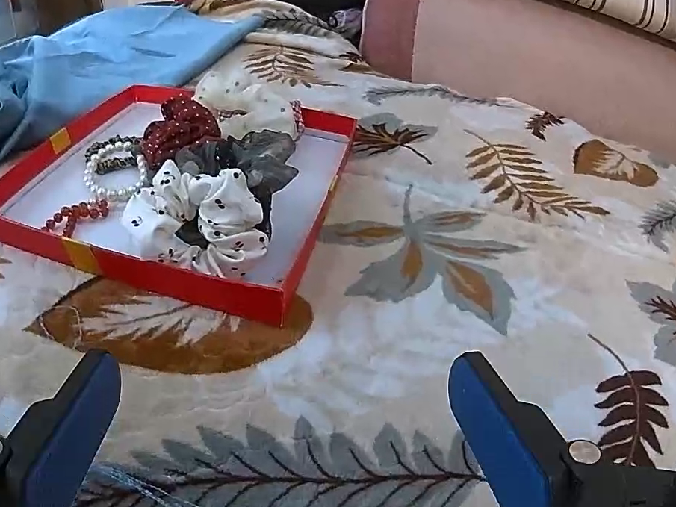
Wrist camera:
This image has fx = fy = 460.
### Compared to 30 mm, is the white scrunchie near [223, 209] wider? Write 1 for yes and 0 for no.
1

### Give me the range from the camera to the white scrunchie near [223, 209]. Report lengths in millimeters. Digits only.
267

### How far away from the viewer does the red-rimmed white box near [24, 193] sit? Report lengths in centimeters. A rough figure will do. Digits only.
36

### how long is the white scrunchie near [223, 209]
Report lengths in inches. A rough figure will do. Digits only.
3

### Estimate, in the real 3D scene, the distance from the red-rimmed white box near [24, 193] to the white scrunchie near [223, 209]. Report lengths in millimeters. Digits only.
219

